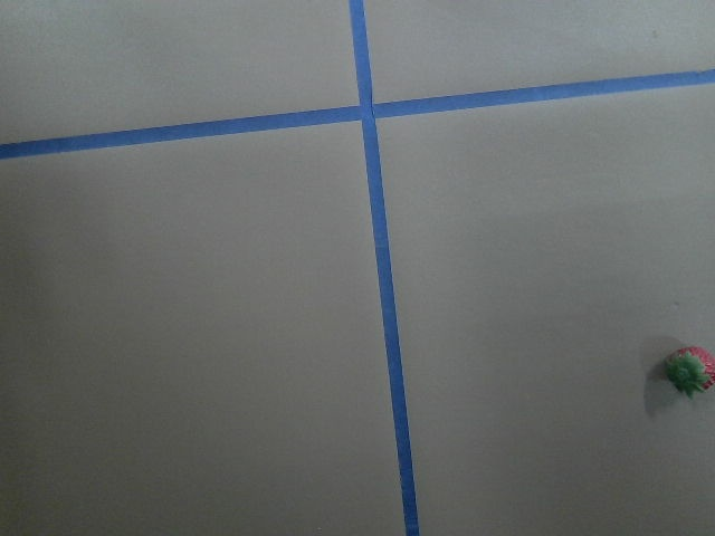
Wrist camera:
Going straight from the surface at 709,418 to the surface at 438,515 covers 8.3 inches.
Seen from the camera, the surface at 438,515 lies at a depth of 14.9 inches.
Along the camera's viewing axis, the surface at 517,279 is 14.6 inches out.
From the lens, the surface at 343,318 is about 14.5 inches away.
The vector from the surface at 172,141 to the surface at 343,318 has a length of 6.8 inches.
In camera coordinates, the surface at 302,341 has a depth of 14.6 inches.
